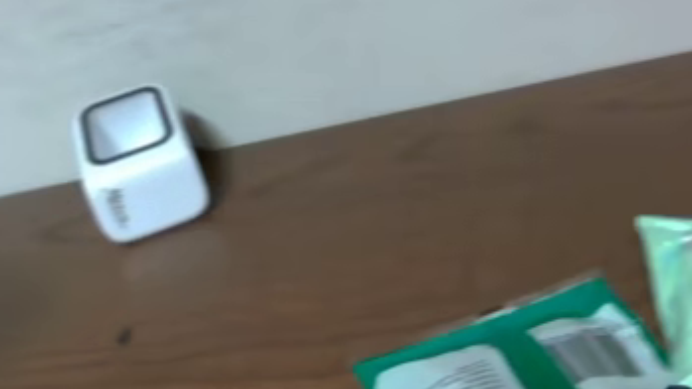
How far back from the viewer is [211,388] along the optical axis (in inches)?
13.75

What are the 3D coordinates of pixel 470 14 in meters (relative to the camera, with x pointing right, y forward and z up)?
(0.109, 0.579, 0.158)

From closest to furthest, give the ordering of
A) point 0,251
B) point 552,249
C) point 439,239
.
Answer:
point 552,249, point 439,239, point 0,251

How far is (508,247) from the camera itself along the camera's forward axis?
401 mm

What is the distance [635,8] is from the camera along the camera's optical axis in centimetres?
57.5

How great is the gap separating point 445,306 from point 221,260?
17.4 centimetres

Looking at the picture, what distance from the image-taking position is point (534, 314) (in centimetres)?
31.9

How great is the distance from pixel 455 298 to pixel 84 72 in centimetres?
43.2

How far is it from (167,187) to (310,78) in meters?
0.18

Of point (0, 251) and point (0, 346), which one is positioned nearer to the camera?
point (0, 346)

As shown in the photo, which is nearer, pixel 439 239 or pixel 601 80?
pixel 439 239

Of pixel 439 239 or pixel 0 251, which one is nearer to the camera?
pixel 439 239

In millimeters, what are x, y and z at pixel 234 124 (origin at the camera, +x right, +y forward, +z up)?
(-110, 632, 69)

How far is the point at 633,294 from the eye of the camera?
1.129 ft

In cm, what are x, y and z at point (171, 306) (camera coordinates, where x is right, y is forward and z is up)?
(-11.8, 42.7, -7.6)

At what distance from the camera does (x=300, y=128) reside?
24.93 inches

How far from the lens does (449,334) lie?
0.32 metres

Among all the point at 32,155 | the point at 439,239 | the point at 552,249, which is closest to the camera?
the point at 552,249

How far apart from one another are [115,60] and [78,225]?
0.16m

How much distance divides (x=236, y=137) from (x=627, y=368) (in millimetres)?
446

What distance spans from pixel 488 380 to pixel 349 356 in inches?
3.57

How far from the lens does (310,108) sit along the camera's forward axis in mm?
623

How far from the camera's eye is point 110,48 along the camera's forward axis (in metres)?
0.60
